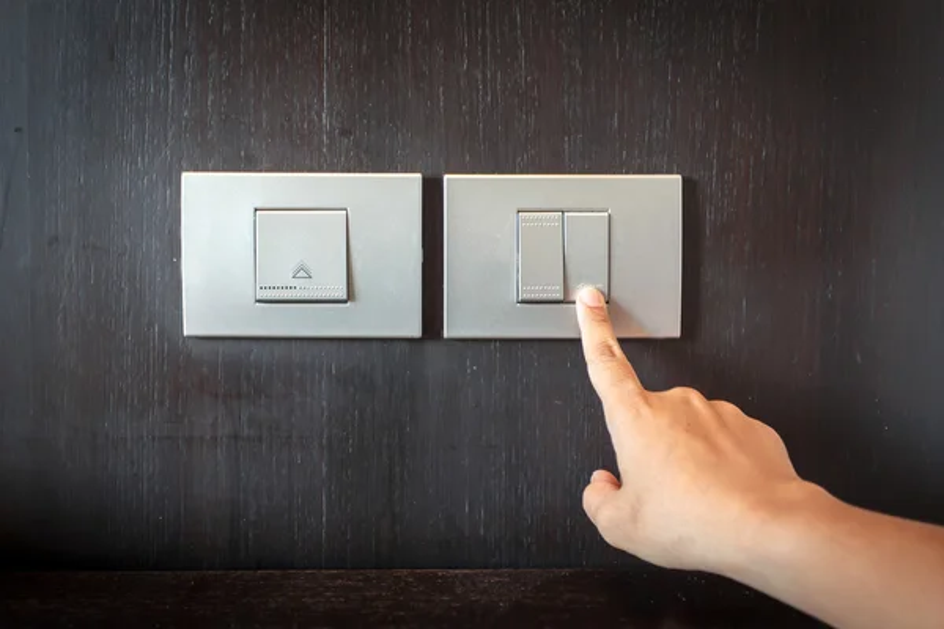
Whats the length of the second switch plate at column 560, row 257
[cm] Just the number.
11.9
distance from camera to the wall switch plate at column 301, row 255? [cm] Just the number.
40.7
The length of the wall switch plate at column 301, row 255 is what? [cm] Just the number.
12.1
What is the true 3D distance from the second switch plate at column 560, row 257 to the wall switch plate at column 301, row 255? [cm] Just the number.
13.0
